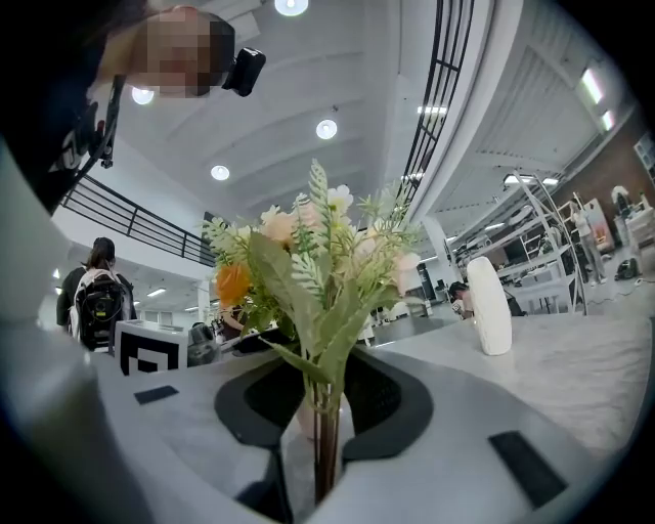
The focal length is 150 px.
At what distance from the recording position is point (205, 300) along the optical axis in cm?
329.7

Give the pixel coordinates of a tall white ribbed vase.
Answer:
(492, 304)

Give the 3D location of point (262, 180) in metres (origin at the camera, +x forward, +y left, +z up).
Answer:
(4.857, 2.349, 3.072)

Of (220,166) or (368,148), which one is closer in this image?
(220,166)

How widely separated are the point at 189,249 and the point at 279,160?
12.612 ft

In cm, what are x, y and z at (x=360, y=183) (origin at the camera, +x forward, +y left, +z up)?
(591.2, -134.9, 345.6)

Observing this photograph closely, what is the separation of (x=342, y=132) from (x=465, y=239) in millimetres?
4457

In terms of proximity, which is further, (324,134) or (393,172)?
(393,172)

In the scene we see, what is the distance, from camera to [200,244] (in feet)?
12.243

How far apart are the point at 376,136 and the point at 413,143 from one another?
2304mm

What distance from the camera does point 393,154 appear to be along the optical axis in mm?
4172

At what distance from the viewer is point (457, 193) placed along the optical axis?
250.1cm

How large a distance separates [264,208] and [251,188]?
1.149m

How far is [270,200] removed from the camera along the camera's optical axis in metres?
5.810

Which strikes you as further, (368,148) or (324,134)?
(368,148)

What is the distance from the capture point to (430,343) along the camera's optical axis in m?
0.432

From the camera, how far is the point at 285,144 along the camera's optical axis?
388.8cm

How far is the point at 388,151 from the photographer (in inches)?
161.88
